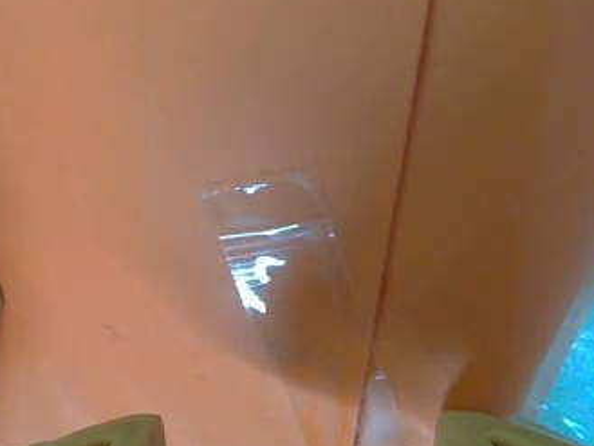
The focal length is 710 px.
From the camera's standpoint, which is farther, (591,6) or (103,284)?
(103,284)

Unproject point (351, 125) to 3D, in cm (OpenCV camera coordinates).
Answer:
(0.7, -1.2, 8.7)

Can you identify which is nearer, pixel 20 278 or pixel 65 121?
pixel 65 121

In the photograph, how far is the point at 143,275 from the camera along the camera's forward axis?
0.115 m

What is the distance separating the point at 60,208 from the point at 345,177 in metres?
0.055

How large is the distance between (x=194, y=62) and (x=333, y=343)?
0.043 meters

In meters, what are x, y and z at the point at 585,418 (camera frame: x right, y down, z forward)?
(0.064, 0.043, 0.159)

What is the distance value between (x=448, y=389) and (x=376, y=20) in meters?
0.049

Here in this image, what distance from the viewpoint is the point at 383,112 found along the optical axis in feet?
0.275

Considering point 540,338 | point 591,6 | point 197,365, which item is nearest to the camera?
point 591,6

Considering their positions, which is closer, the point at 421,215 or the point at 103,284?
the point at 421,215

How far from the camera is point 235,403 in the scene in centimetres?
11.4

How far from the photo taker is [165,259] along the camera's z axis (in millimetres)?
111

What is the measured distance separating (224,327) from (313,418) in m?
0.019

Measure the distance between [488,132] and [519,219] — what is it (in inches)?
0.47

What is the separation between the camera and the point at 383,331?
0.096m

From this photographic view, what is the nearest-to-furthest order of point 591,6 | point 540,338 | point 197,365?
point 591,6 → point 540,338 → point 197,365

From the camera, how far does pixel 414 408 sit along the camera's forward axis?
9.9 cm

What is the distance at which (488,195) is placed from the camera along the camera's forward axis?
85 mm

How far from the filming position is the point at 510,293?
0.298 ft

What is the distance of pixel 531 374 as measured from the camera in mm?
98

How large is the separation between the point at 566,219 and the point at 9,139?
0.090 meters

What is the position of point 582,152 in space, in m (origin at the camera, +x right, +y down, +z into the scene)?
(0.034, -0.008, 0.083)
